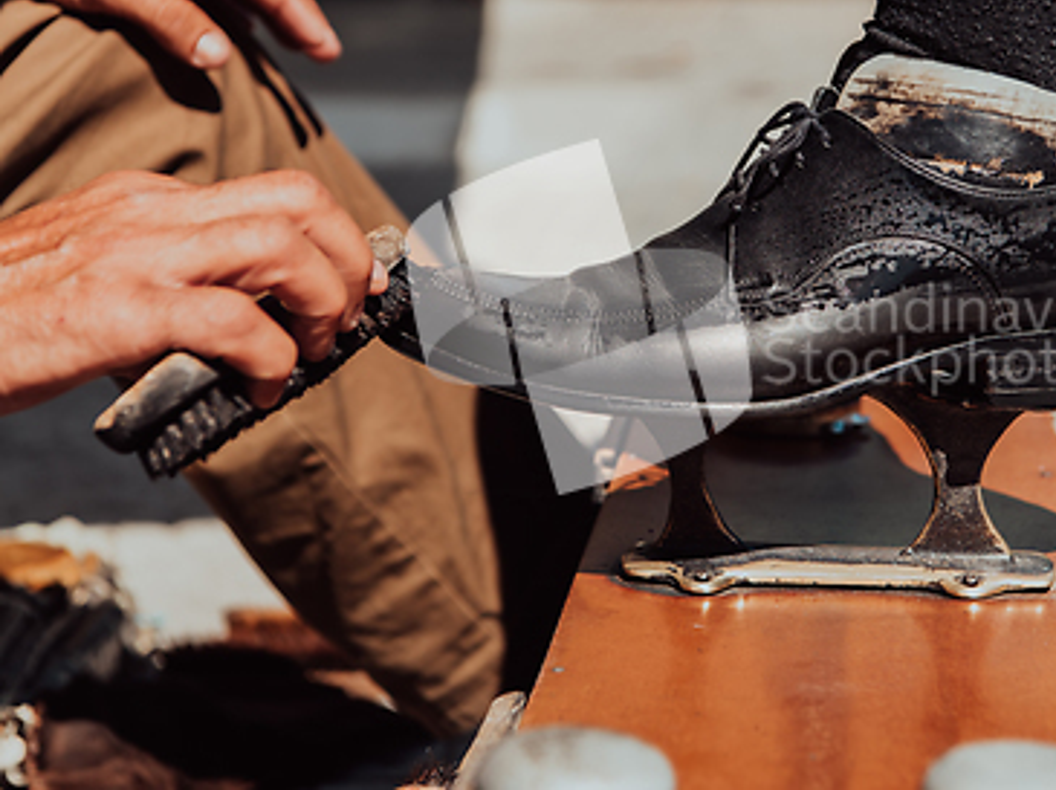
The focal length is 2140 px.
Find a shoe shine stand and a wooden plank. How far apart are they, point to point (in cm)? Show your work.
Shoe shine stand: at (837, 565), depth ≈ 83.1 cm
Wooden plank: at (846, 640), depth ≈ 79.3 cm
Offset in the image plane ≈ 2.3 cm
Depth offset = 83.1 - 79.3 = 3.8 cm
Distance = √(offset in the image plane² + depth offset²) = √(2.3² + 3.8²) = 4.4 cm
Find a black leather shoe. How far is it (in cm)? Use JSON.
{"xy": [852, 270], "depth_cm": 81.1}
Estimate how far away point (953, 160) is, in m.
0.815
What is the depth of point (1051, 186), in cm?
81.4
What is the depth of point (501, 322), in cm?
79.2
